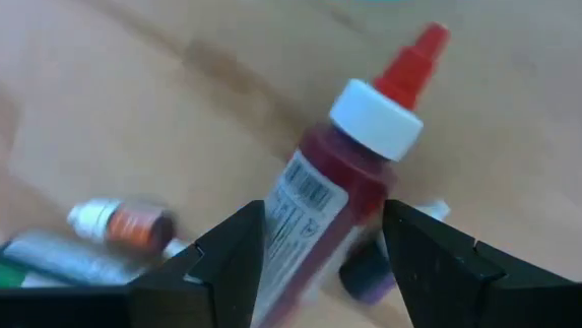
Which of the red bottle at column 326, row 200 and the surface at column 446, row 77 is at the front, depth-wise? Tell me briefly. Pretty sure it's the red bottle at column 326, row 200.
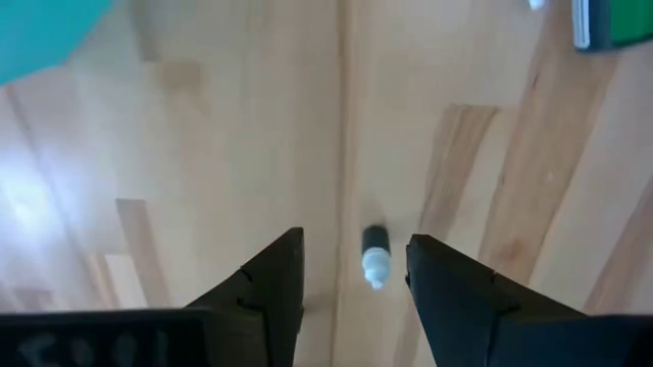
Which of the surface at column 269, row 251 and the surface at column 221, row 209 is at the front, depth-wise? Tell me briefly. Pretty sure it's the surface at column 269, row 251.
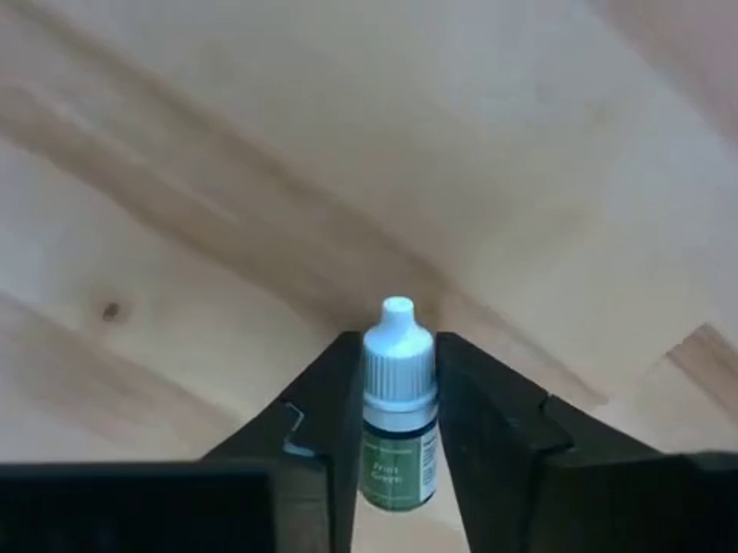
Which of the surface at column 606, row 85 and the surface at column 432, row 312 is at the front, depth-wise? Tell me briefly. Pretty sure it's the surface at column 606, row 85.
